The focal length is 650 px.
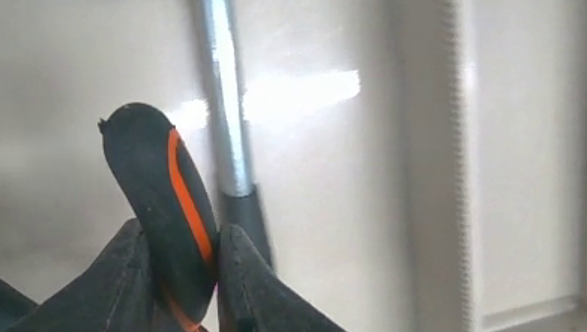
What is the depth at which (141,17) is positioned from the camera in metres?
0.180

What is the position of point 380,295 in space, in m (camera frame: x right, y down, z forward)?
(0.031, 0.048, 0.248)

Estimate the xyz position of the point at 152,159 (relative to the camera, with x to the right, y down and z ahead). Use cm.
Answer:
(-2.8, -0.1, 12.7)

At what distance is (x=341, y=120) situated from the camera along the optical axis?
0.701 feet

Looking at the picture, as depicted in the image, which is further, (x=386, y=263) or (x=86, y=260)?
(x=386, y=263)

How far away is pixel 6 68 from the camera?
0.175 meters

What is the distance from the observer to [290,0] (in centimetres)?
19.2

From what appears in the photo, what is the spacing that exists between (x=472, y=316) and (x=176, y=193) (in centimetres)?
12.1

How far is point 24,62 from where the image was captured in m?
0.176

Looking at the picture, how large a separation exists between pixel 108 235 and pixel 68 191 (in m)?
0.021

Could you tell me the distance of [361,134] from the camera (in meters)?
0.218

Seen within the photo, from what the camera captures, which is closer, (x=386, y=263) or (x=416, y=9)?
(x=416, y=9)

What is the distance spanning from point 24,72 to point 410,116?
117 millimetres

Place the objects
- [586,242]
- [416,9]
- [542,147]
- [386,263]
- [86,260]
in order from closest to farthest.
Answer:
[416,9]
[86,260]
[386,263]
[542,147]
[586,242]

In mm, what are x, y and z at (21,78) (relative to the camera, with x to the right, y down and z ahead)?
(-78, -25, 178)

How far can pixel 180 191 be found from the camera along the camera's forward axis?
0.424 ft

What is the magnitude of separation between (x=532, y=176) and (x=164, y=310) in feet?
0.792

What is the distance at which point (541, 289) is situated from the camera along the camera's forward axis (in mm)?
363

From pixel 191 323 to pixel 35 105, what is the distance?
0.085m

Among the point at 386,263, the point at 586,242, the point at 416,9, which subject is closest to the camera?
the point at 416,9

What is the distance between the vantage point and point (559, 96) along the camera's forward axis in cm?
31.7

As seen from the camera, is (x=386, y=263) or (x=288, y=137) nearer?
(x=288, y=137)
